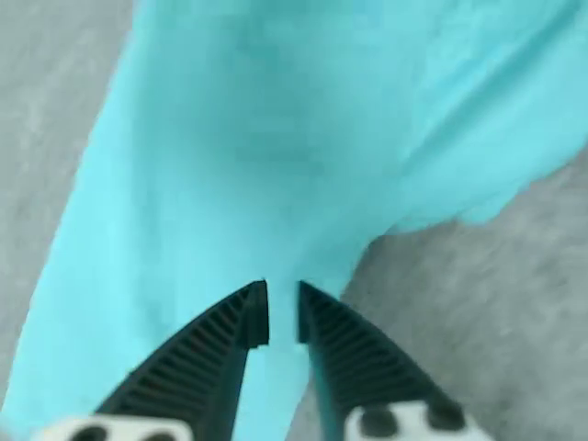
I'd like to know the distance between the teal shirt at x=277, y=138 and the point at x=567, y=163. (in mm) Around 123 millimeters
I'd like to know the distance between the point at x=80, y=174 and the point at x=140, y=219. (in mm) Around 39 millimeters
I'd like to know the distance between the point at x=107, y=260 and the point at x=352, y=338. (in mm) Around 156 millimeters
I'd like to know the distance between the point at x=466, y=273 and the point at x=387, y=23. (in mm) Around 113 millimeters
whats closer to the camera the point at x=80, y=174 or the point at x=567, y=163 The point at x=567, y=163
